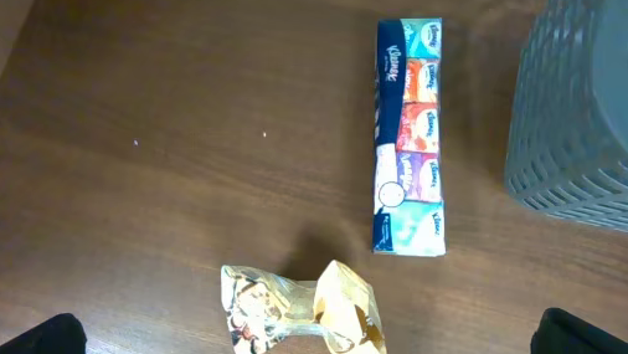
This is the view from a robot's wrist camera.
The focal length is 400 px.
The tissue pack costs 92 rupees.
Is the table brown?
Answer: Yes, the table is brown.
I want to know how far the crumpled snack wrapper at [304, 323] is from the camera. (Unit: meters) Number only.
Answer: 0.390
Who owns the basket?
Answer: I can't tell from the photo who owns the basket.
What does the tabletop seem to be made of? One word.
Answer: Wood
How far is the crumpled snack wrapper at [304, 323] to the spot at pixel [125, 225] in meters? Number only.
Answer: 0.258
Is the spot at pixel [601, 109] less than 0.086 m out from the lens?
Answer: no
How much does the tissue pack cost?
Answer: The tissue pack costs 92 rupees.
